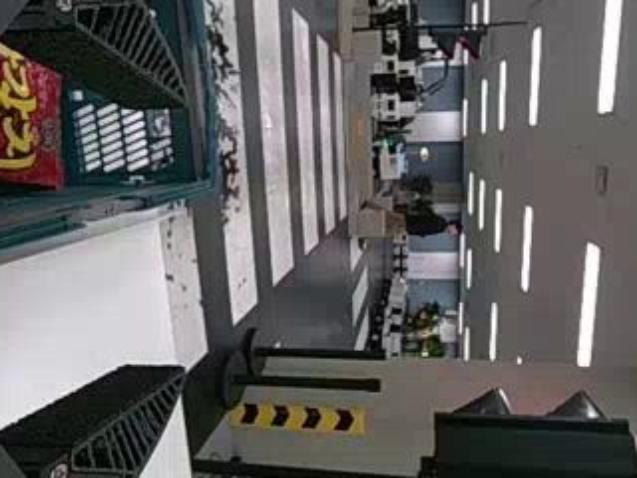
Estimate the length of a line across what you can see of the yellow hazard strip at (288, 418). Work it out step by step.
Physical span ~ 76.6 cm
Edges: (231, 415), (362, 422)
Span in pixels = sqrt((362 - 231)**2 + (422 - 415)**2) = 131 px
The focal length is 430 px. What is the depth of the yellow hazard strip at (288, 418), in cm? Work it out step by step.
Distance = focal length * physical span / span in pixels = 430 * 76.6 / 131 = 251.4 cm
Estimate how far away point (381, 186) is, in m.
9.58
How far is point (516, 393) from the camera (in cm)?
262.4
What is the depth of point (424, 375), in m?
2.88
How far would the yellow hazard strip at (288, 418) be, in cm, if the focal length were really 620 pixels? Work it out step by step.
Distance = focal length * physical span / span in pixels = 620 * 76.6 / 131 = 362.5 cm
